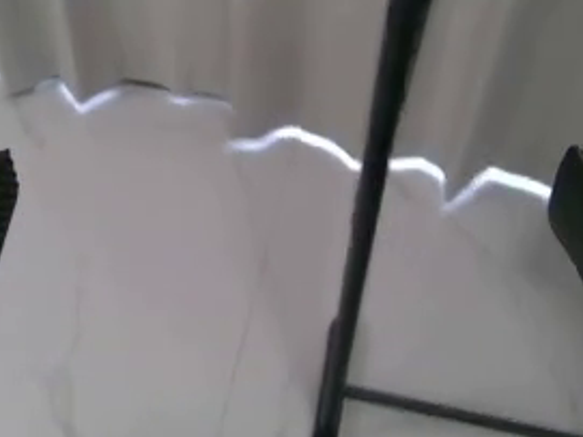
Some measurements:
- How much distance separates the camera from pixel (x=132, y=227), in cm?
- 129.1 cm.
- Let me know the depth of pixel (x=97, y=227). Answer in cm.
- 128.4 cm.
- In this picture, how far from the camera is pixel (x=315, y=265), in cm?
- 126.7 cm.
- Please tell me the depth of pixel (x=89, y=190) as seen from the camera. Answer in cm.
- 134.6 cm.
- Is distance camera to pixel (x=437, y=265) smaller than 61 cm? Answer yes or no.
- No.
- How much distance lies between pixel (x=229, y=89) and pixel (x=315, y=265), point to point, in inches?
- 16.5 in.
